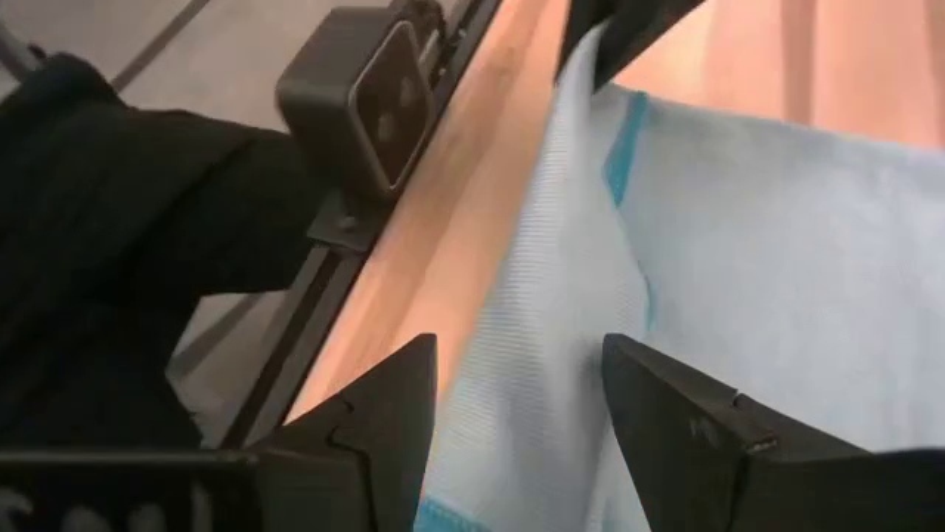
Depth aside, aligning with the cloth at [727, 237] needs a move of 0.077 m to the right and 0.008 m up.
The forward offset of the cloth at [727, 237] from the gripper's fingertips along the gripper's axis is 0.062 m.
